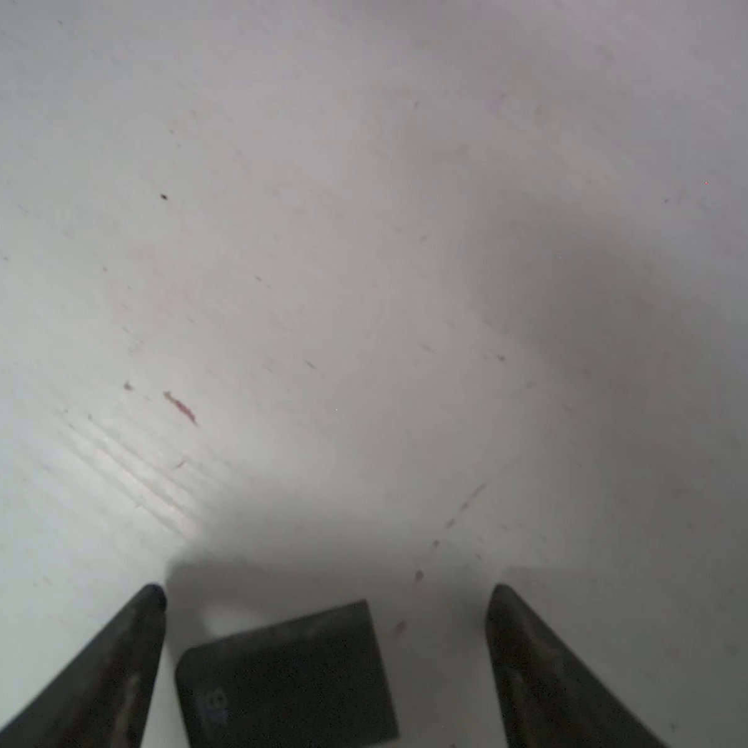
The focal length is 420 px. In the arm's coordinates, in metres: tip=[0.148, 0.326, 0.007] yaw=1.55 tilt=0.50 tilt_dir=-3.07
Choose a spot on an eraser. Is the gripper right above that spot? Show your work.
Eraser: at (288, 674)
Spot straight below the gripper: (318, 611)
Offset right in the picture ≈ -0.006 m
Offset up in the picture ≈ -0.010 m
Picture right, in the arm's axes = (cos(yaw), sin(yaw)) = (cos(1.55), sin(1.55)) = (0.021, 1.000)
Picture up, in the arm's axes = (-sin(yaw), cos(yaw)) = (-1.000, 0.021)
Move = offset right * picture right + offset up * picture up = -0.006 * (0.021, 1.000) + (-0.010) * (-1.000, 0.021) = (0.010, -0.006) m
Goal = tip + move = (0.148, 0.326) + (0.010, -0.006) = (0.158, 0.320) m
Length of the move = sqrt(0.010^2 + (-0.006)^2) = 0.012 m
Lined up (within 0.02 m)? 0.012 < 0.02, so yes
